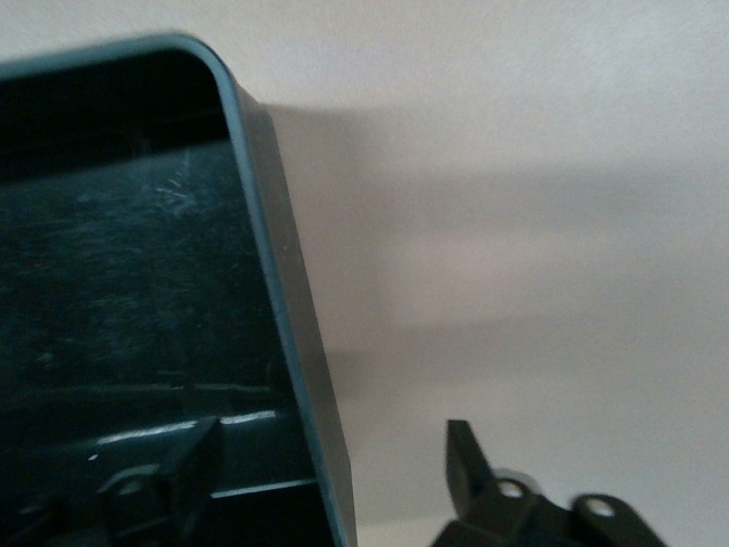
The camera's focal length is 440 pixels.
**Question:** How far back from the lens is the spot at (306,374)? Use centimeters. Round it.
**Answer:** 14 centimeters.

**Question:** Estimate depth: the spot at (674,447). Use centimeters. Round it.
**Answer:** 27 centimeters.

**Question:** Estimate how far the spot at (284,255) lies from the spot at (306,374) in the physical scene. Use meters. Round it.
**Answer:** 0.04 meters.

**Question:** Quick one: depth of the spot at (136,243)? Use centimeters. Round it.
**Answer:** 22 centimeters.

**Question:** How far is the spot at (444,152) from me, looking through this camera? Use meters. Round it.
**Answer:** 0.21 meters.

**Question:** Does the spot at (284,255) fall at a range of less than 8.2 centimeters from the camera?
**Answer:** No.

